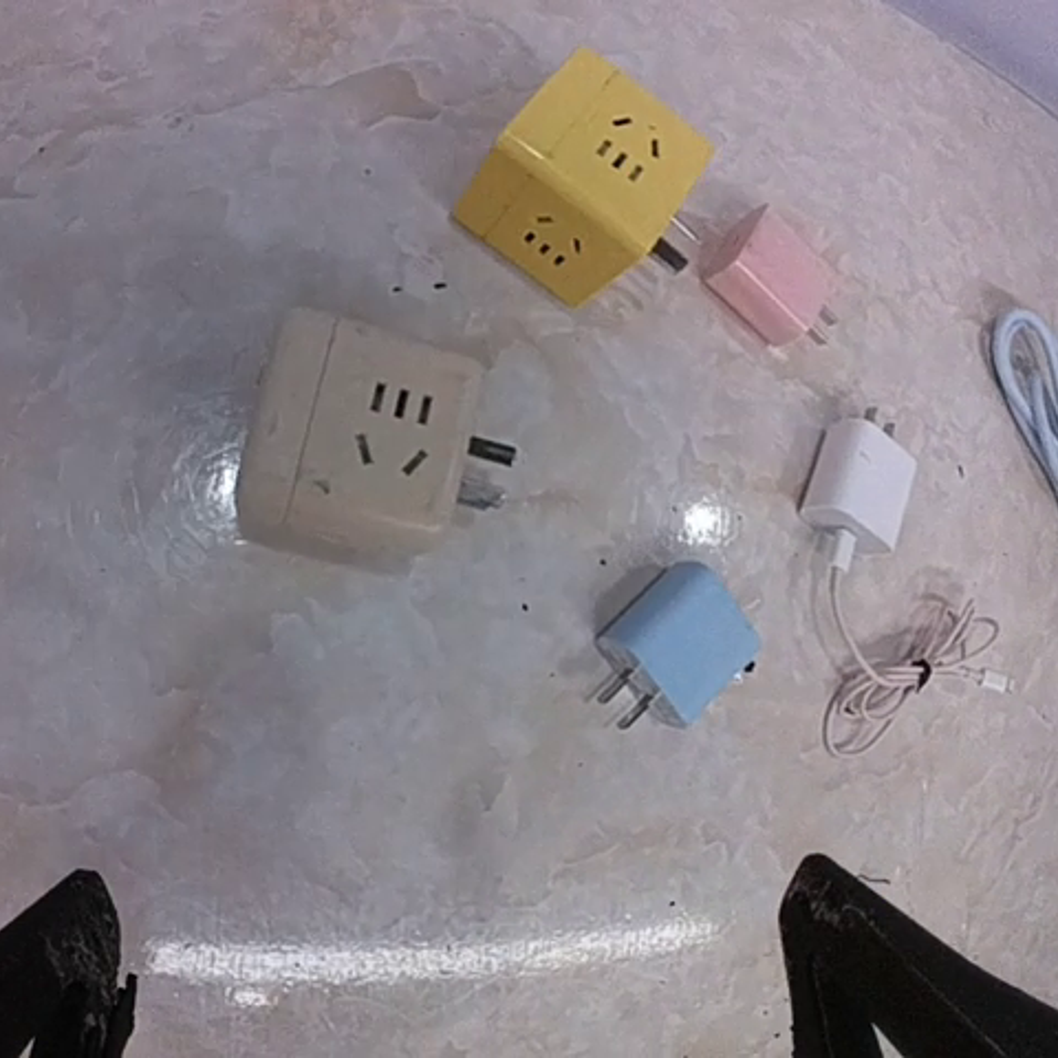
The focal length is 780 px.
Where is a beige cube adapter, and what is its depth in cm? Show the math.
Pixel: (360, 441)
Opposite edges: (253, 417), (464, 473)
Span in pixels = √((464 - 253)² + (473 - 417)²) = 218 px
Physical span ≈ 5.7 cm
Distance = focal length · physical span / span in pixels = 780 · 5.7 / 218 = 20.4 cm
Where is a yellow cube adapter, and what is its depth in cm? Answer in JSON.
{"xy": [580, 186], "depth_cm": 21.7}
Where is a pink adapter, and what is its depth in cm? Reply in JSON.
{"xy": [761, 270], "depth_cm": 27.0}
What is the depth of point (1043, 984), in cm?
34.3
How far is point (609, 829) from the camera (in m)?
0.269
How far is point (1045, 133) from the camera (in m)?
0.391
